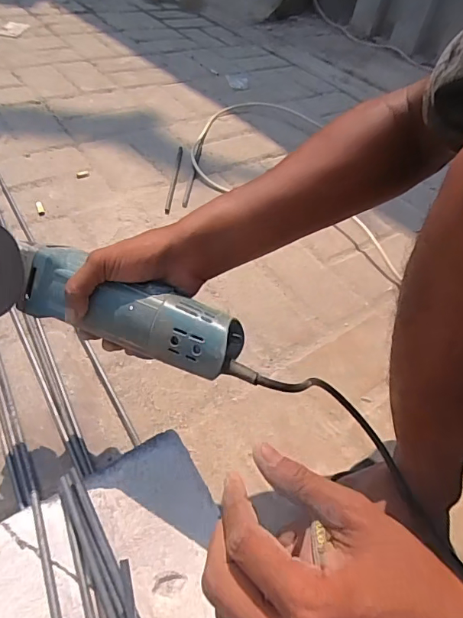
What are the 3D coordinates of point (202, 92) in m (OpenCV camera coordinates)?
(-0.084, -0.627, 1.204)

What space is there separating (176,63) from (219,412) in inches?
46.33

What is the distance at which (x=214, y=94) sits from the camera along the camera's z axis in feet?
3.92

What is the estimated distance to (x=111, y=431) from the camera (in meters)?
0.52

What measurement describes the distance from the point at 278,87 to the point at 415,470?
1186 mm

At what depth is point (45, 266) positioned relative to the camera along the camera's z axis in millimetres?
384

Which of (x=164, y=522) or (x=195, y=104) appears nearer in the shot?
(x=164, y=522)

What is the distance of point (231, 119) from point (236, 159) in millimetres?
192

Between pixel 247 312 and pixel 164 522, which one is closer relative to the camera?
pixel 164 522

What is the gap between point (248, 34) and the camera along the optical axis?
5.359 ft

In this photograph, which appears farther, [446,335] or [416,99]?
[416,99]

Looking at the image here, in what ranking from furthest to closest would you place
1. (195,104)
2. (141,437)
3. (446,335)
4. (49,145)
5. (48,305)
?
(195,104) > (49,145) > (141,437) > (48,305) > (446,335)

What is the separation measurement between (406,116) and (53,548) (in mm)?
455

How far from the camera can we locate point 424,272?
0.25 metres

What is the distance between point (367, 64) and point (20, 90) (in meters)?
1.25

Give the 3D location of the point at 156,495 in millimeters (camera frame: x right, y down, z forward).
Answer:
(-69, 163, 413)

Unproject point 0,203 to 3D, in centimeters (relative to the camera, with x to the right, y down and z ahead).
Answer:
(-41.2, -19.1, 74.7)

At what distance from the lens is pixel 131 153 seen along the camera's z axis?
91.9 centimetres

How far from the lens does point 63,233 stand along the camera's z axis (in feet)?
2.34

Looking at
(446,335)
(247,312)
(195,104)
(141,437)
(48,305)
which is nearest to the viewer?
(446,335)

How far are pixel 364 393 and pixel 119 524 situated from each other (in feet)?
1.17

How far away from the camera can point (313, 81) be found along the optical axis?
1.38m

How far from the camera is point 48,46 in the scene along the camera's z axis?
129.5cm
